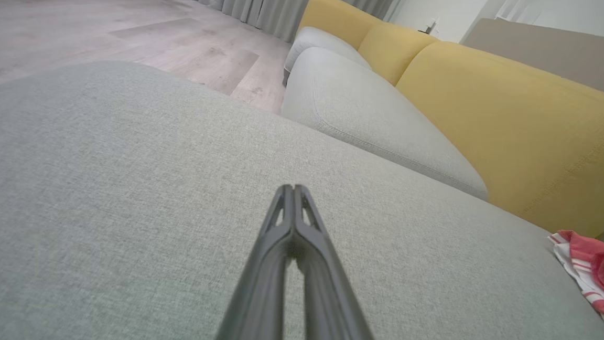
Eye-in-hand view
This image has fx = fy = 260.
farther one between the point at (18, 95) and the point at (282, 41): the point at (282, 41)
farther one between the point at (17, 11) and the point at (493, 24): the point at (493, 24)
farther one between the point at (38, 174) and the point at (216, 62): the point at (216, 62)
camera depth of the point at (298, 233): 7.8 cm
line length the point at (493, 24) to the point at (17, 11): 245.0 cm
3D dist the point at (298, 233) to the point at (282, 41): 355.2 cm
